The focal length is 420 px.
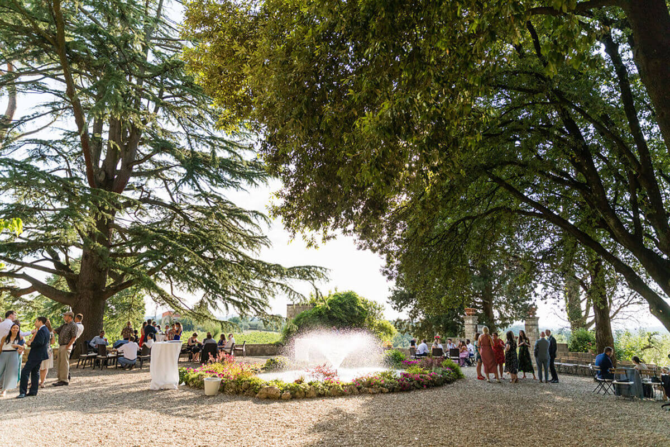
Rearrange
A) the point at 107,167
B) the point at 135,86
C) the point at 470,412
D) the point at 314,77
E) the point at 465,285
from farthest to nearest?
the point at 107,167, the point at 135,86, the point at 465,285, the point at 470,412, the point at 314,77

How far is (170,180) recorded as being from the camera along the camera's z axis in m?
16.9

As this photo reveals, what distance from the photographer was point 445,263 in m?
9.88

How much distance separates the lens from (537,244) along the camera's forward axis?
11.6 m

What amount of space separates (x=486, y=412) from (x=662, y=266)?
3.70 m

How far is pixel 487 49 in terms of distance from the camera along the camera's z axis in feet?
15.5

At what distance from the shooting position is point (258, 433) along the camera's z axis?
18.7ft

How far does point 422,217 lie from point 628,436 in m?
4.55

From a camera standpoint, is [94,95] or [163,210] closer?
[94,95]

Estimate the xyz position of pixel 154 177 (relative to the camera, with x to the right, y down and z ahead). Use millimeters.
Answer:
(-7273, -1832, 16750)

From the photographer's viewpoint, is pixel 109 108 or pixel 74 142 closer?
pixel 109 108

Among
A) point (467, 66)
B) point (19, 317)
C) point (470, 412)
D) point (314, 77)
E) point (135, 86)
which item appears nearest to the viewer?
point (467, 66)

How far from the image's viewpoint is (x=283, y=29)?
6.17m

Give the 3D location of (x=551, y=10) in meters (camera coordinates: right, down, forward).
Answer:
(2.39, -2.34, 4.59)

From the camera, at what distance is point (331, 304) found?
2017 centimetres

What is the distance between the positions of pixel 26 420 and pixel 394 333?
696 inches

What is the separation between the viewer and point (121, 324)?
1731 centimetres

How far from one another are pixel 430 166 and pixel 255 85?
116 inches

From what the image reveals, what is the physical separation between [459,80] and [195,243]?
1168cm

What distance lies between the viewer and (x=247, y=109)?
7.41 meters

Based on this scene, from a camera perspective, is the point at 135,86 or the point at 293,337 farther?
the point at 293,337

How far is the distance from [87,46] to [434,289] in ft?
41.0

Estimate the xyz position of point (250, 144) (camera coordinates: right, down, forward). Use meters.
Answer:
(-3.15, -2.94, 15.59)
